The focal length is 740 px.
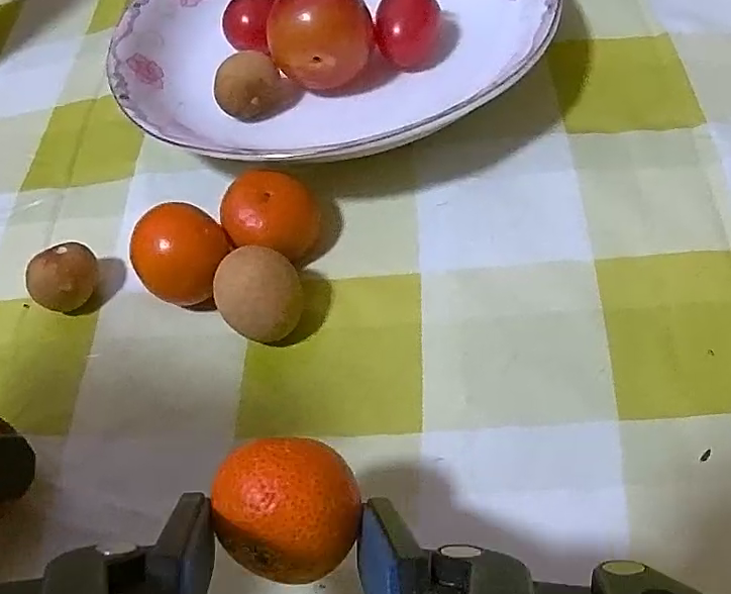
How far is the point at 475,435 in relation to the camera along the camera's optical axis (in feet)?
0.674

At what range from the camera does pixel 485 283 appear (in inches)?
9.21

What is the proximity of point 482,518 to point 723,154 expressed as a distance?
0.157 metres

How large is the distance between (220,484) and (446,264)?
0.413 ft

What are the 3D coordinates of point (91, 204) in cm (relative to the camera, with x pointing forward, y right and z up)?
(28.2, -10.7, 3.7)

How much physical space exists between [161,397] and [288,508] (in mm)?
111

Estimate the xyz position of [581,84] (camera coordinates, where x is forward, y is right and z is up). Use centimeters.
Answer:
(27.7, 8.5, 8.2)

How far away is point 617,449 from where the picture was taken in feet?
0.643

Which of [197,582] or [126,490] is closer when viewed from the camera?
[197,582]

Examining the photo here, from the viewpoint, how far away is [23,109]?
32.8 cm

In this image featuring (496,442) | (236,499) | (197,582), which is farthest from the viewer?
(496,442)

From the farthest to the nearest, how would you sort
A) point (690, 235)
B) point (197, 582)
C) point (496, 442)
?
point (690, 235) > point (496, 442) > point (197, 582)

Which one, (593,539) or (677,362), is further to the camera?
(677,362)

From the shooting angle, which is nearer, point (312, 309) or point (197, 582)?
point (197, 582)

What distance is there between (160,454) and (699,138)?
0.215 meters

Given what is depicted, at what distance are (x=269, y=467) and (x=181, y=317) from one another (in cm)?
12.2

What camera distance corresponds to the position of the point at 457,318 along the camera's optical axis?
22.9cm

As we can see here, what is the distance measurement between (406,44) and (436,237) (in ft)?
0.268

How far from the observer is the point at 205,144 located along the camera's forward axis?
249 mm

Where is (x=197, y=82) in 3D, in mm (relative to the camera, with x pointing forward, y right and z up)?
(300, -68, 90)

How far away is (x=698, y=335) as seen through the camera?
0.692ft

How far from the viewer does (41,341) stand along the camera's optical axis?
246 millimetres

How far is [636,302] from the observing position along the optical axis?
0.725 feet
